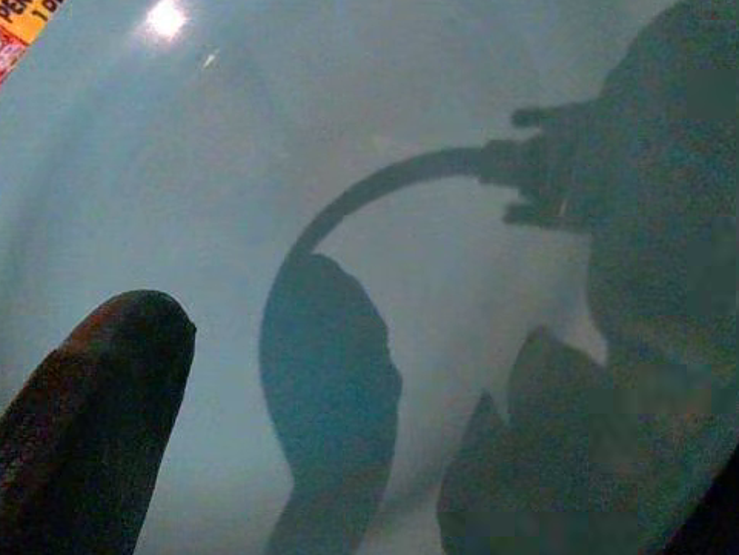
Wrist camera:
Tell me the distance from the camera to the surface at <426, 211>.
About 121 millimetres.
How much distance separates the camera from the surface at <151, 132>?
About 187 millimetres.
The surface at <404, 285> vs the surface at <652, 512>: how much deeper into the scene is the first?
About 53 millimetres.
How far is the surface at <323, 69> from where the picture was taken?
About 156 millimetres.
